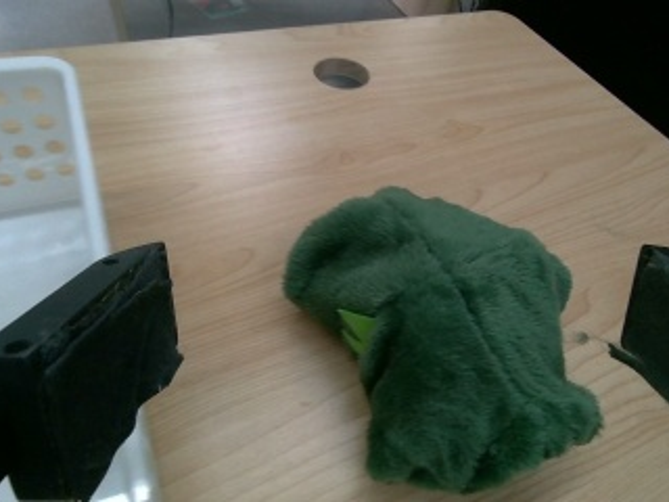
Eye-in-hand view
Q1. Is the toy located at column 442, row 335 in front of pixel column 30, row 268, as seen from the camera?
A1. yes

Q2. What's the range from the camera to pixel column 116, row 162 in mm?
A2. 300 millimeters

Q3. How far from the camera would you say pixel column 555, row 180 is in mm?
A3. 339 millimeters

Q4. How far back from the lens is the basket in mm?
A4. 234 millimeters

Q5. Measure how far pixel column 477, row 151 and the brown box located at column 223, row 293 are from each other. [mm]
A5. not in view

